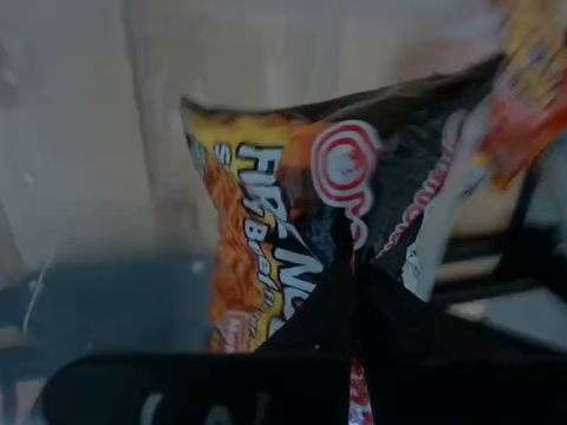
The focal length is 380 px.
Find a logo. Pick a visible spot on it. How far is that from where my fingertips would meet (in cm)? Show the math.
Where the fingertips would meet: pixel (359, 283), depth ≈ 11.0 cm
Logo: pixel (346, 148), depth ≈ 10.0 cm
Forward = object depth − fingertip depth = 10.0 − 11.0 = -1.0 cm
Right of the fingertips ≈ -0.4 cm
Down from the fingertips ≈ -3.7 cm
Distance = √(forward² + right² + down²) = √((-1.0)² + (-0.4)² + (-3.7)²) = 3.9 cm
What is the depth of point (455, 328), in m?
0.068
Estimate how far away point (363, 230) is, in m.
0.105
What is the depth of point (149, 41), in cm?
23.1
